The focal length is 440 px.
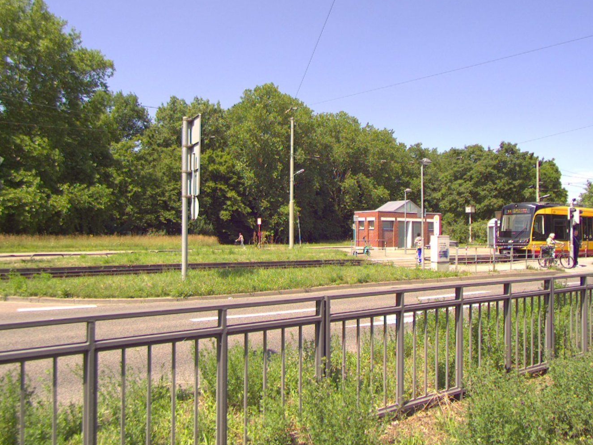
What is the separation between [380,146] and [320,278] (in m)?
66.0

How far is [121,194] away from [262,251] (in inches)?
1686

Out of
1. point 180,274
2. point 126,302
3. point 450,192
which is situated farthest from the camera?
point 450,192

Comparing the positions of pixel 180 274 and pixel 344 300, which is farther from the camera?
pixel 180 274

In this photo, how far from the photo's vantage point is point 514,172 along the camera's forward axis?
225 feet

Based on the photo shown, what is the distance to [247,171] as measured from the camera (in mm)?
57536

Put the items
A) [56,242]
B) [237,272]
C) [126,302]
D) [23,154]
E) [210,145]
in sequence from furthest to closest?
1. [210,145]
2. [23,154]
3. [56,242]
4. [237,272]
5. [126,302]

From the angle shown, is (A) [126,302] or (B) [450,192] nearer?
(A) [126,302]

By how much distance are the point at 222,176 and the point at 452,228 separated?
97.3 ft

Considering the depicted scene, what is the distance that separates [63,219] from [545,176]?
243ft

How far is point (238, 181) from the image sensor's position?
187 ft

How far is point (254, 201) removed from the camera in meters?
59.1

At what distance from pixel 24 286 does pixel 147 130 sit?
56.8 meters

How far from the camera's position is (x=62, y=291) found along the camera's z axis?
992cm

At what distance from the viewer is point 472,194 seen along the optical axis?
74.2 meters

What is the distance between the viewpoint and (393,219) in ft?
131

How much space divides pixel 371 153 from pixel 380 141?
7.56 feet

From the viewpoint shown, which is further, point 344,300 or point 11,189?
point 11,189

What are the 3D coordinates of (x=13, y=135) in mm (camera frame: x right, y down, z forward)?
(-23762, -6971, 35915)

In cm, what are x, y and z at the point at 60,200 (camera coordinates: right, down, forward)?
(-2006, -177, 3646)

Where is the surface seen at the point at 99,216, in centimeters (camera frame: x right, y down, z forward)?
(-2059, -56, 4495)

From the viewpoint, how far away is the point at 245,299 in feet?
33.4

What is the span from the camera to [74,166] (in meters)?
42.1
